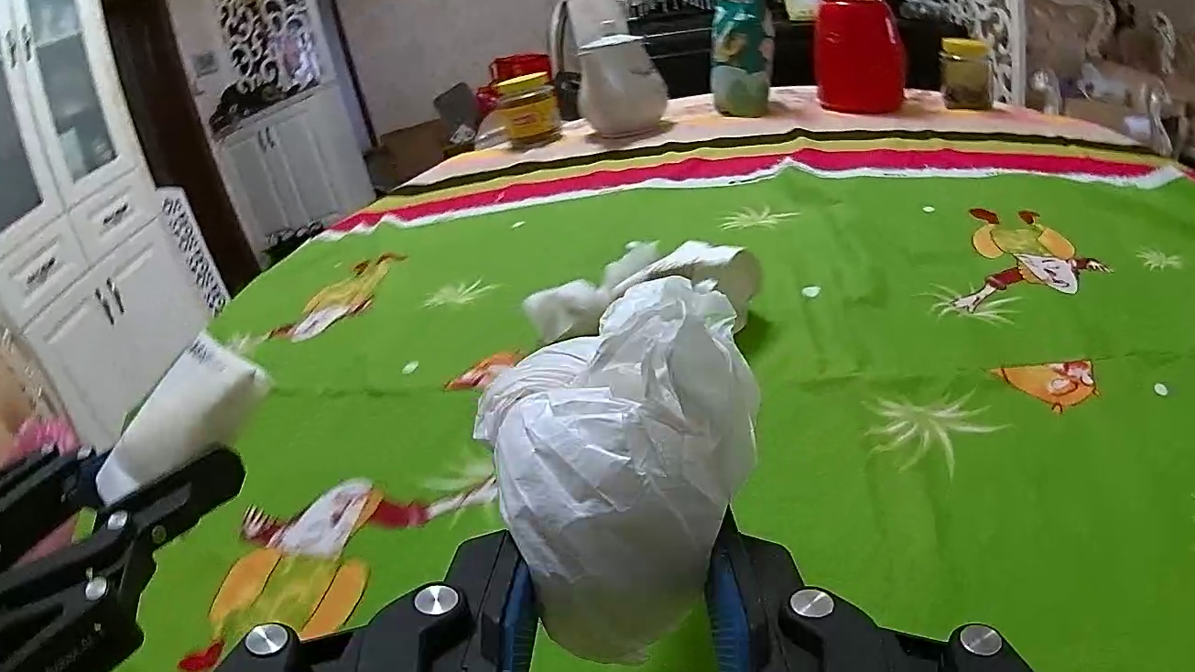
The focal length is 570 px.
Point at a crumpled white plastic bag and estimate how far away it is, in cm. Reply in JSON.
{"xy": [626, 449], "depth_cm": 9.5}
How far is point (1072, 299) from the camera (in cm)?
29.0
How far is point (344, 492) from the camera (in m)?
0.28
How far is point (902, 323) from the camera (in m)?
0.31
